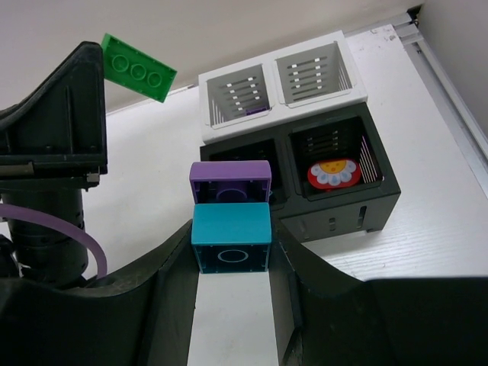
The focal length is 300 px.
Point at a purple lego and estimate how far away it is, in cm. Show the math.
Location: (219, 182)
Endpoints: (191, 182), (270, 181)
Apparent size = sqrt((270 - 191)**2 + (182 - 181)**2) = 79 px
True size ~ 3.3 cm
Distance from the camera = focal length * true size / apparent size = 300 * 3.3 / 79 = 12.5 cm
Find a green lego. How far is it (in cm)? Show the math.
Location: (130, 68)
Endpoints: (124, 86), (142, 52)
Apparent size = sqrt((142 - 124)**2 + (86 - 52)**2) = 38 px
True size ~ 2.9 cm
Distance from the camera = focal length * true size / apparent size = 300 * 2.9 / 38 = 22.9 cm
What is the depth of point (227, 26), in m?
0.51
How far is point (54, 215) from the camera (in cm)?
24.1
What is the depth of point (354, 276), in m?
0.37
